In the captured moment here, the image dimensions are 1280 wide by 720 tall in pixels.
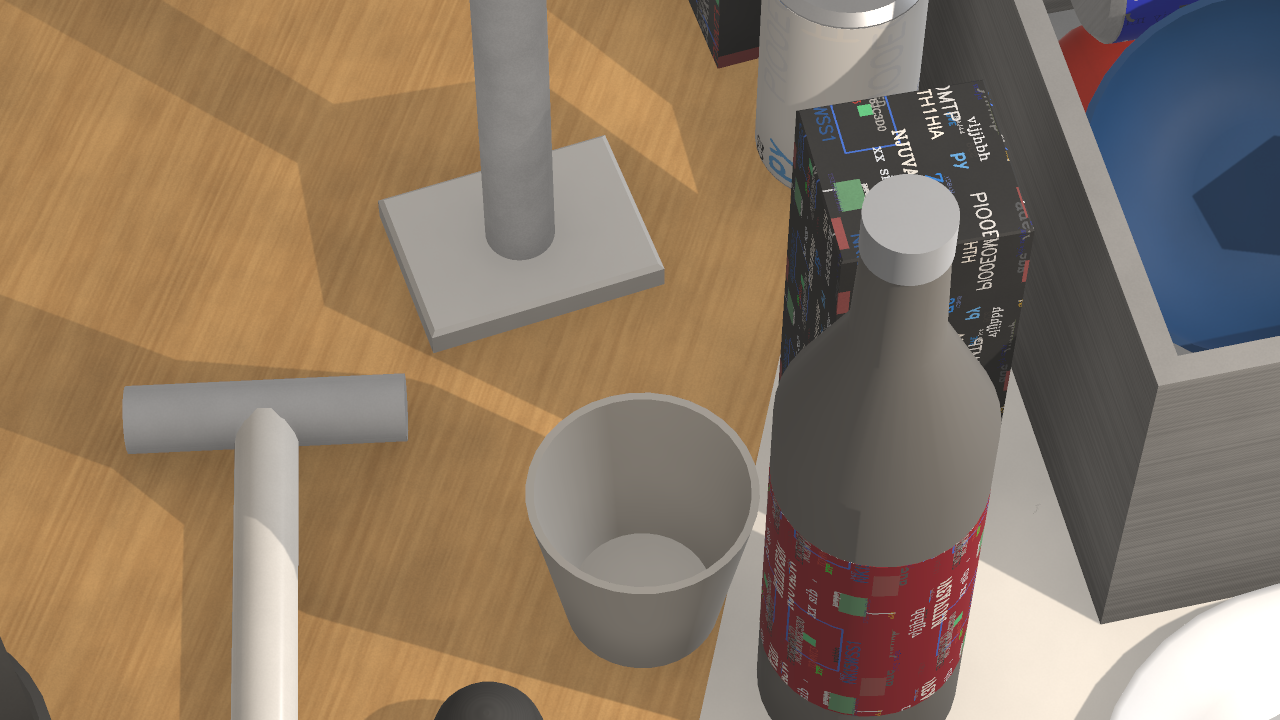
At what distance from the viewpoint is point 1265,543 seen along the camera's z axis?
1250 mm

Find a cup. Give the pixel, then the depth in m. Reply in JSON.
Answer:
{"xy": [642, 522], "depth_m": 1.289}

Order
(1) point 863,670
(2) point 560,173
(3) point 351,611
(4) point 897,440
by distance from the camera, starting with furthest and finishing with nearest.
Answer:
(2) point 560,173, (3) point 351,611, (1) point 863,670, (4) point 897,440

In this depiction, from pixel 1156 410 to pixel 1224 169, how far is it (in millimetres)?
182

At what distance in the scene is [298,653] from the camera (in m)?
1.270

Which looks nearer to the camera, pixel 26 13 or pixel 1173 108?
pixel 1173 108

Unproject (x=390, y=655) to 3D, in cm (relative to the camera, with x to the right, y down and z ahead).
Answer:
(-9.5, 11.3, 126.9)

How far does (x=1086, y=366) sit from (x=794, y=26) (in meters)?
0.184

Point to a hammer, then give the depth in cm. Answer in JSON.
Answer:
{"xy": [265, 495], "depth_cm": 127.8}

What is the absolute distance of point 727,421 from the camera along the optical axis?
4.352ft

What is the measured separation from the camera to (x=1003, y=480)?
1.311 metres

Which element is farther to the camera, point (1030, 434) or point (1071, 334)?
point (1030, 434)

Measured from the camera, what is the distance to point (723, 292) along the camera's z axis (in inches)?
53.56

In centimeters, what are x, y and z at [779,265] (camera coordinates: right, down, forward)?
(5.7, -3.9, 136.8)

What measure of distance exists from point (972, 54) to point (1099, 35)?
0.055m

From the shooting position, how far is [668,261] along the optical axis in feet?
4.491

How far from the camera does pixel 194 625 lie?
1276mm

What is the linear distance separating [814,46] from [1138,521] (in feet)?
0.758

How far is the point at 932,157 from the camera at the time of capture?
1162 mm
